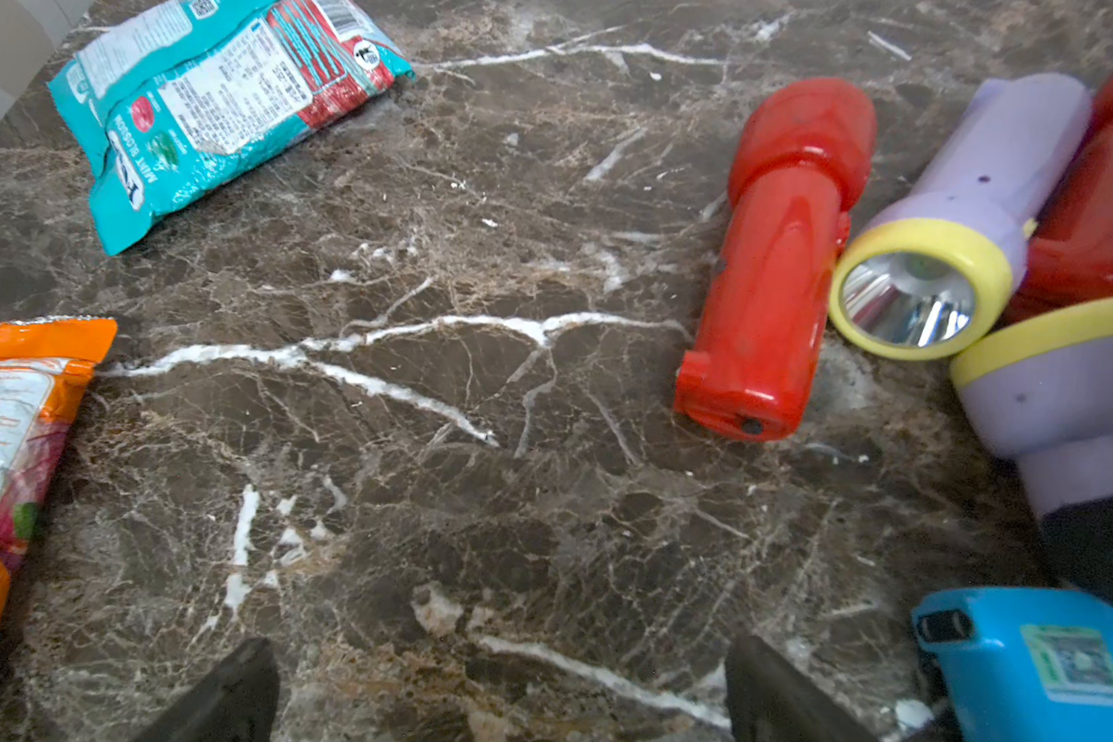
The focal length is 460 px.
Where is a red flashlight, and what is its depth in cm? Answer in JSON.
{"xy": [801, 165], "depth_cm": 15.8}
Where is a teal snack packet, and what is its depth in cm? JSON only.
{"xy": [209, 83], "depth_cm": 21.7}
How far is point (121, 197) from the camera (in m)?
0.214
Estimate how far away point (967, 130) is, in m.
0.170
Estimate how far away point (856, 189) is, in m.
0.160
